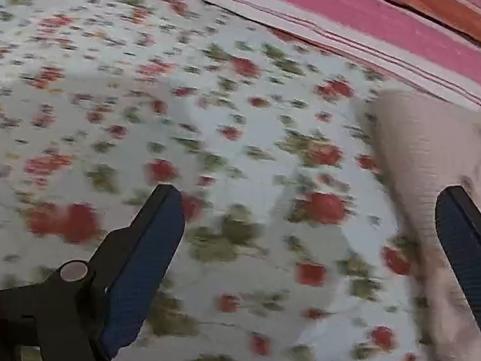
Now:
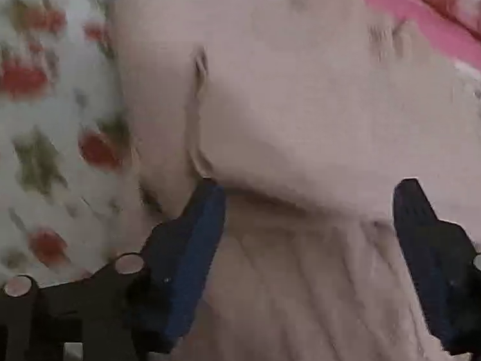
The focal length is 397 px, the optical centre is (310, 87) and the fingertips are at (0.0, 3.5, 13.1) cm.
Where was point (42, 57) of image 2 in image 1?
[335, 187]
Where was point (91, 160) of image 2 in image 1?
[395, 271]
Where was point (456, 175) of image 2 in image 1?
out of view
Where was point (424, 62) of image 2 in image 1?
out of view
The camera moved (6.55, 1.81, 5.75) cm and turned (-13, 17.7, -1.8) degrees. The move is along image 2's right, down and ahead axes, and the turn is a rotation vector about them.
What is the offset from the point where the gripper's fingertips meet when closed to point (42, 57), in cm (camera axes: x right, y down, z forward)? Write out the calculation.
In image 1: (335, 187)
Lens distortion: too large to triangulate
Depth ≈ 14.3 cm
Right of the camera ≈ -11.6 cm
Down from the camera ≈ -1.3 cm
Offset = (right, down, depth) − fingertips = (-11.6, -1.3, 14.3) − (0.0, 3.5, 13.1) = (-11.6, -4.8, 1.2) cm
Between the fingers? no
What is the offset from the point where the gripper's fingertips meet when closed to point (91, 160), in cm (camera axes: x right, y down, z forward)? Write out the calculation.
In image 1: (395, 271)
Lens distortion: too large to triangulate
Depth ≈ 13.3 cm
Right of the camera ≈ -8.3 cm
Down from the camera ≈ 2.8 cm
Offset = (right, down, depth) − fingertips = (-8.3, 2.8, 13.3) − (0.0, 3.5, 13.1) = (-8.3, -0.7, 0.2) cm
Between the fingers? no
